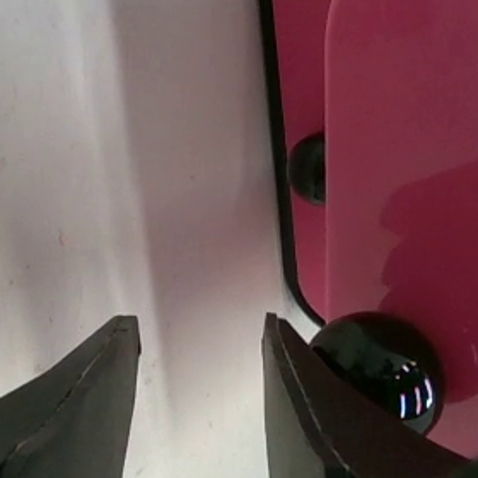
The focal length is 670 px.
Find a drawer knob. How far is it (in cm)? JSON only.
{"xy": [378, 369], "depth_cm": 13.3}
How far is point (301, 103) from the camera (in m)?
0.280
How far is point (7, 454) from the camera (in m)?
0.074
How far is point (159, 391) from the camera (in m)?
0.265
